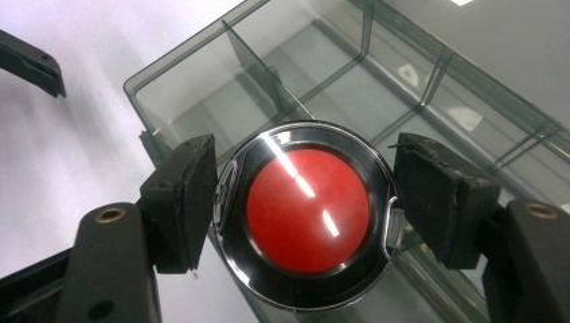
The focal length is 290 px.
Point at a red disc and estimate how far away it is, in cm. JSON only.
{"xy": [307, 197], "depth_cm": 8.5}
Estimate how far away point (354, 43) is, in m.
0.186
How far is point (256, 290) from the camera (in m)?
0.082
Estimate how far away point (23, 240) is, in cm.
18.0
